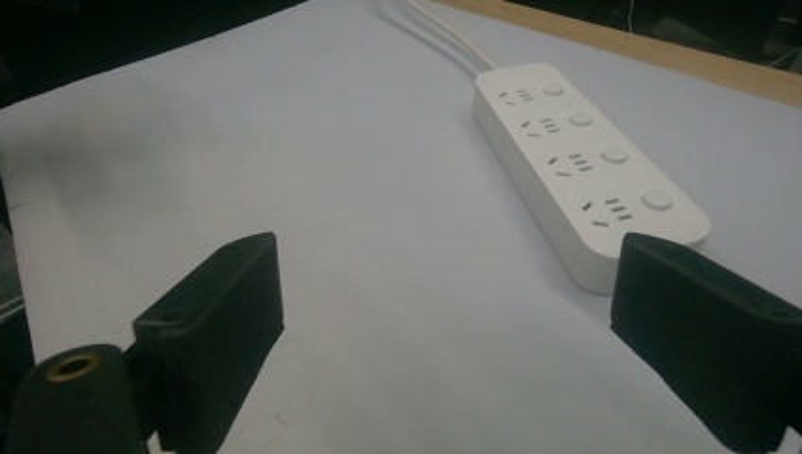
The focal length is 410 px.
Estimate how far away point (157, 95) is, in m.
0.424
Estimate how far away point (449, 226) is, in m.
0.265
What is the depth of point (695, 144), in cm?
29.9
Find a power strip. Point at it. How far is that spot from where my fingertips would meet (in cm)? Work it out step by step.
Where the fingertips would meet: at (432, 250), depth ≈ 11.2 cm
Power strip: at (596, 192), depth ≈ 22.8 cm
Ahead = object depth - fingertip depth = 22.8 - 11.2 = 11.6 cm
Right of the fingertips ≈ 10.1 cm
Down from the fingertips ≈ -2.6 cm
Distance = sqrt(ahead^2 + right^2 + down^2) = sqrt(11.6^2 + 10.1^2 + (-2.6)^2) = 15.6 cm
